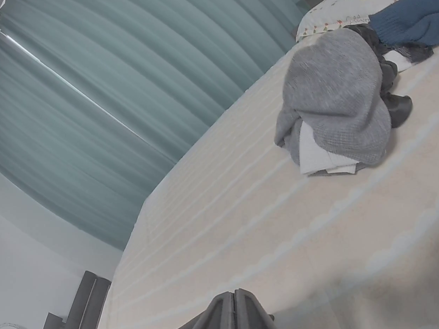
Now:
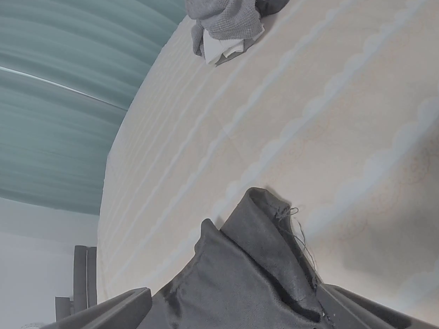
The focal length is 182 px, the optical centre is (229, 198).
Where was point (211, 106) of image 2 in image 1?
[303, 240]
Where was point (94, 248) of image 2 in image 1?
[105, 282]
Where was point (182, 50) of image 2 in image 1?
[251, 126]
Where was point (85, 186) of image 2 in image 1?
[114, 218]
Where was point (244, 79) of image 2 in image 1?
[359, 224]
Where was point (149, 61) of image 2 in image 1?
[208, 121]
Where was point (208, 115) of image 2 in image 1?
[297, 252]
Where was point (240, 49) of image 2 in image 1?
[351, 170]
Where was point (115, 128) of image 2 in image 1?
[159, 175]
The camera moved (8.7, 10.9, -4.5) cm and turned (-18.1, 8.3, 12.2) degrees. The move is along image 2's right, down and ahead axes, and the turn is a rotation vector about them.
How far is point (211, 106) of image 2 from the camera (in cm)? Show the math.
Same point in image 1: (303, 240)
Lens distortion: too large to triangulate
Depth by eye ≈ 26.7 cm
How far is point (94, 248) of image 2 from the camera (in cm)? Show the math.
Same point in image 1: (105, 282)
Lens distortion: too large to triangulate
Depth by eye ≈ 188.7 cm
